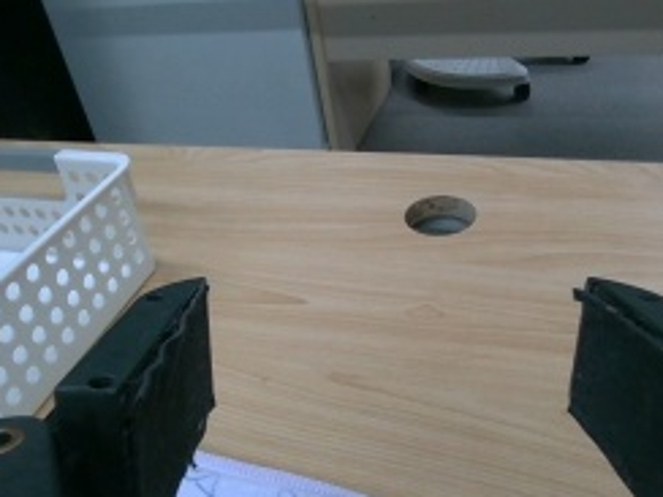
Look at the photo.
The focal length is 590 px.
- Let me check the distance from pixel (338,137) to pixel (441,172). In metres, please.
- Roughly 1.158 metres.
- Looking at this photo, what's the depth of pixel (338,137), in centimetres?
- Roughly 159.0 centimetres.
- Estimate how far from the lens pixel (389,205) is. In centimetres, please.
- Roughly 43.2 centimetres.
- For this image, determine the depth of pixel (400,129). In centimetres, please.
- Roughly 178.8 centimetres.
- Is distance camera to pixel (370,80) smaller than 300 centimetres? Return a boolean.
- True
